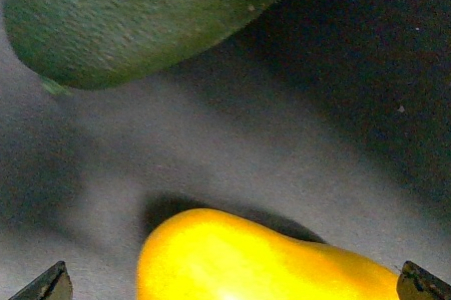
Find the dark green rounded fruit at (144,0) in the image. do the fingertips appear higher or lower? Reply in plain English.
The fingertips are lower in the image.
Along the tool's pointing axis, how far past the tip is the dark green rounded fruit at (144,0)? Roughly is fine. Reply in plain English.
Looks like 10 mm.
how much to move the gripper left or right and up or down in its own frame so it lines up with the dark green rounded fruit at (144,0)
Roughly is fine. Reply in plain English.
It's 18 mm left and 62 mm up.
